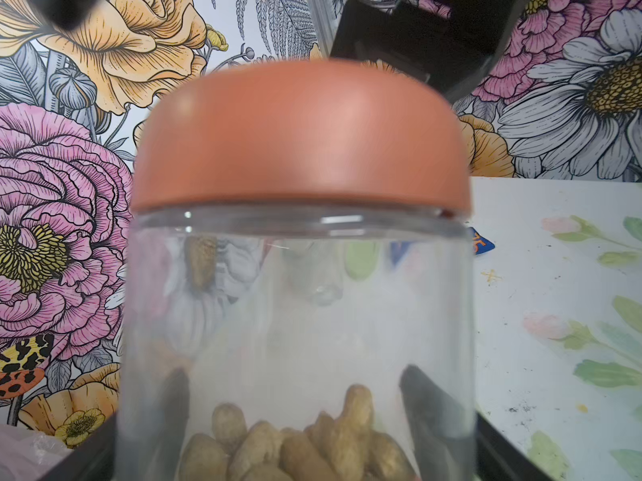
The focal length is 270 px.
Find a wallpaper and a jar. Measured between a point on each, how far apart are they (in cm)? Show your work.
Wallpaper: pixel (39, 97), depth: about 35.8 cm
Jar: pixel (287, 274), depth: about 5.5 cm
Difference across the image: about 38.4 cm
Depth difference = 35.8 - 5.5 = 30.3 cm
Straight-line distance = sqrt(difference across the image^2 + depth difference^2) = sqrt(38.4^2 + 30.3^2) = 48.9 cm
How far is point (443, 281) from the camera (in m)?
0.06
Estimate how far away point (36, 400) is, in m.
0.40
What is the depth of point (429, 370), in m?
0.06
